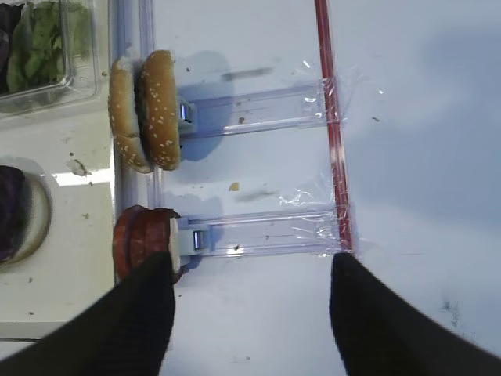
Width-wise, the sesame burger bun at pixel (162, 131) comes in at 2.2 centimeters.
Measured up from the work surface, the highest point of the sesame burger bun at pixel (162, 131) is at 8.5 centimeters.
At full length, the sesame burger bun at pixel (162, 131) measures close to 8.7 centimeters.
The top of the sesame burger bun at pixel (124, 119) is 9.4 centimeters above the work surface.
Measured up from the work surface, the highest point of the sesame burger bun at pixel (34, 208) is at 1.8 centimeters.
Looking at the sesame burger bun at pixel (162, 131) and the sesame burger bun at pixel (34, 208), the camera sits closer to the sesame burger bun at pixel (162, 131).
